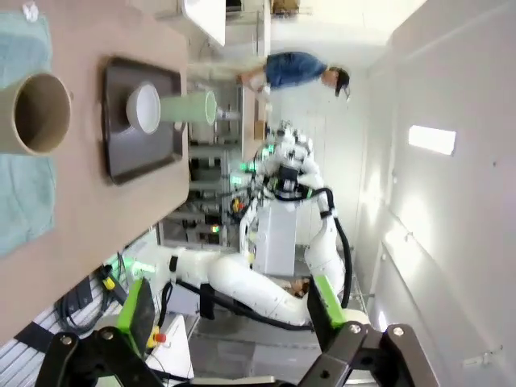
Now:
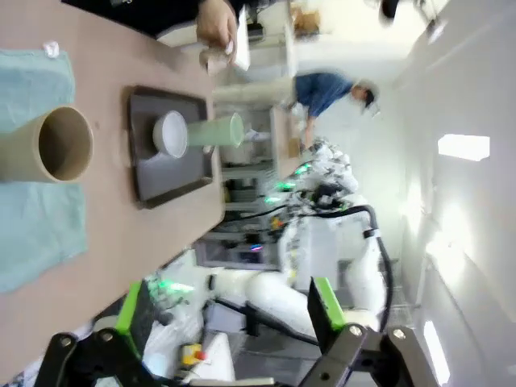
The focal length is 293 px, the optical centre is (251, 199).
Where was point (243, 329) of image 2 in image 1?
[198, 311]
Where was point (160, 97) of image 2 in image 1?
[136, 69]
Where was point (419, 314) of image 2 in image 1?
[373, 303]
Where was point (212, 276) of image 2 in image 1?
[176, 258]
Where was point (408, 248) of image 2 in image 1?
[364, 236]
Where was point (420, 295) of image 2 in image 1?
[374, 284]
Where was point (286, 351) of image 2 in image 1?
[240, 334]
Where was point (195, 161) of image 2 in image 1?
[165, 137]
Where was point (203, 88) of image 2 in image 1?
[178, 61]
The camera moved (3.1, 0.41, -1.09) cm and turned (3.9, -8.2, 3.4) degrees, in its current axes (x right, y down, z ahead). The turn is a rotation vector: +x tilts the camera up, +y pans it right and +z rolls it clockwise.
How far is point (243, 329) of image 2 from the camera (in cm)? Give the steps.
Match in image 1: (198, 311)
Lens distortion: too large to triangulate
Depth by eye ≈ 246.4 cm
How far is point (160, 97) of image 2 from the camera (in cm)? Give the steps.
Match in image 1: (136, 69)
Lens distortion: too large to triangulate
Depth by eye ≈ 71.4 cm
